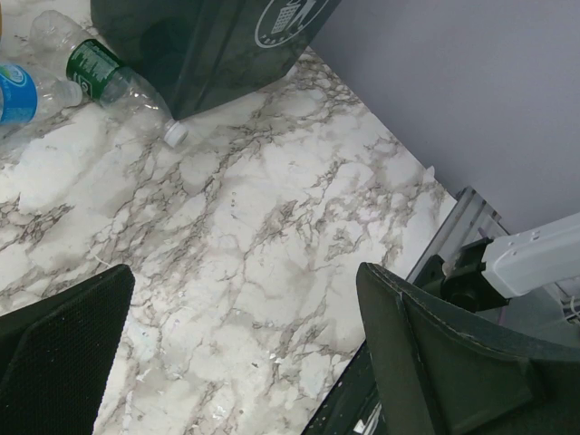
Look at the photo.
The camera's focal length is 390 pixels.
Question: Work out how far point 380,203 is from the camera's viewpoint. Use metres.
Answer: 0.684 m

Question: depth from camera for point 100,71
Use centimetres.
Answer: 47.2 cm

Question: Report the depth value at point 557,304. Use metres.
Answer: 0.779 m

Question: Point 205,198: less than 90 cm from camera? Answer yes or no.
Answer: yes

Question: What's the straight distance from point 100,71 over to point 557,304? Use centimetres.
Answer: 87.9 cm

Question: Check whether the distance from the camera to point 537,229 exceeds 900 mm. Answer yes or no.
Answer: no

